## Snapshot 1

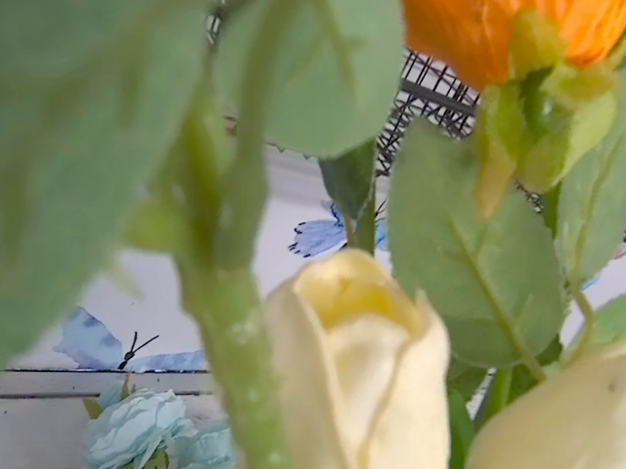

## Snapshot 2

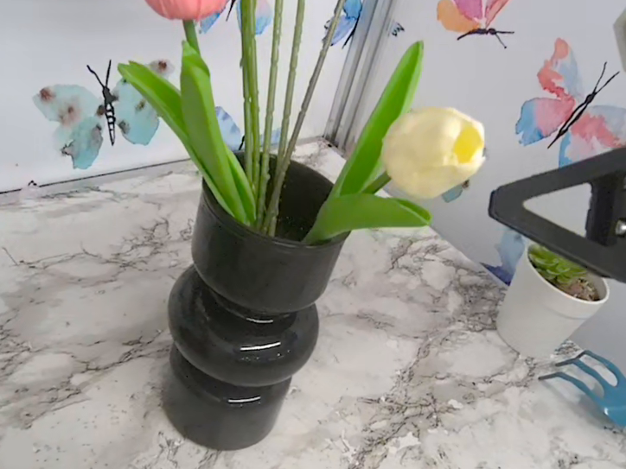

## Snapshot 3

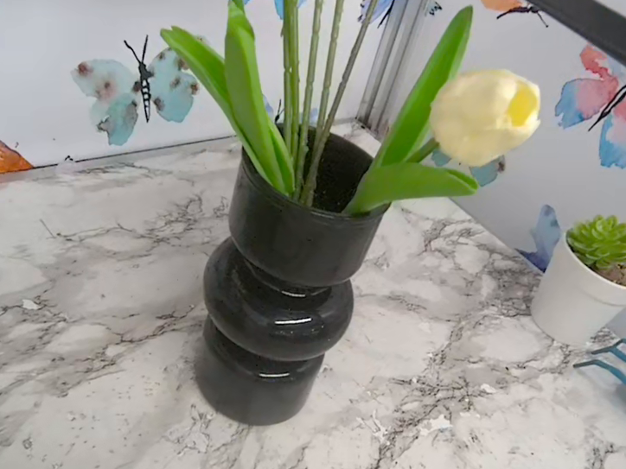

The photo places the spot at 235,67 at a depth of 0.27 m.
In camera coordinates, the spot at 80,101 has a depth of 0.59 m.
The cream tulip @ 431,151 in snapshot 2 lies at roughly 0.22 m from the camera.
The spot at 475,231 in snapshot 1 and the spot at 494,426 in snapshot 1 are 0.04 m apart.
